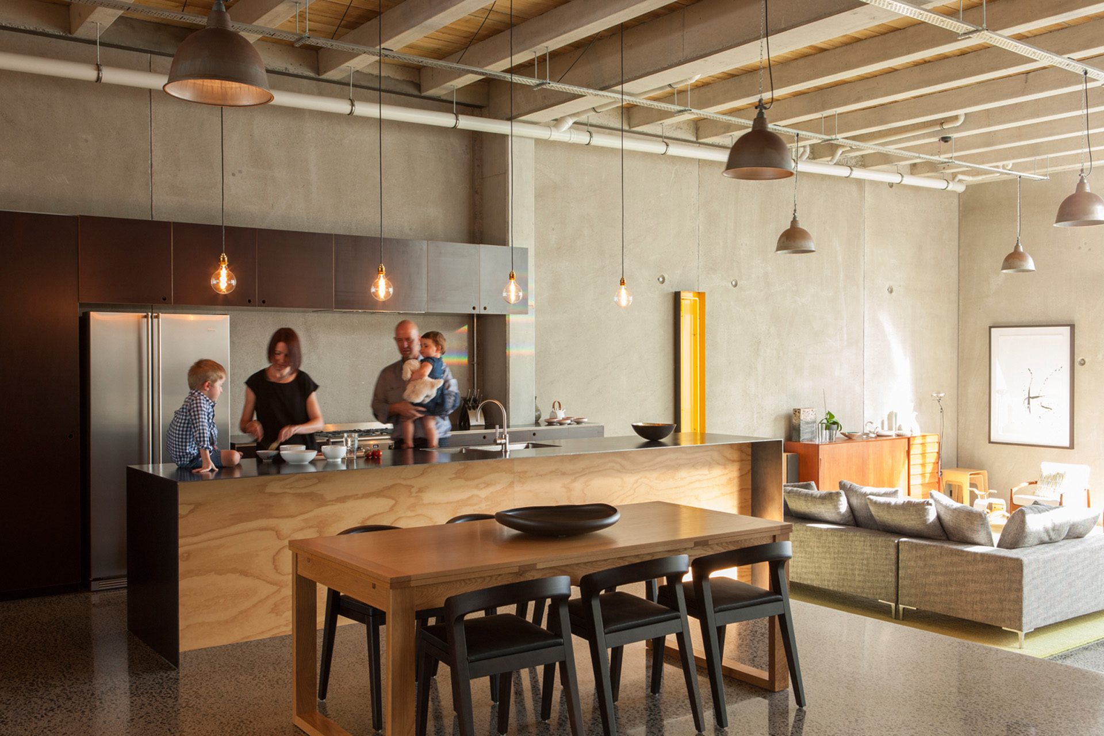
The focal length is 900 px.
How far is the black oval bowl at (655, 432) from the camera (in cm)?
657.0
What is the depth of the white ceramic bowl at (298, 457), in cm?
514.8
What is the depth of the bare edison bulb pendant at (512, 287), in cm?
659.4
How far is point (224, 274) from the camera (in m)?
5.72
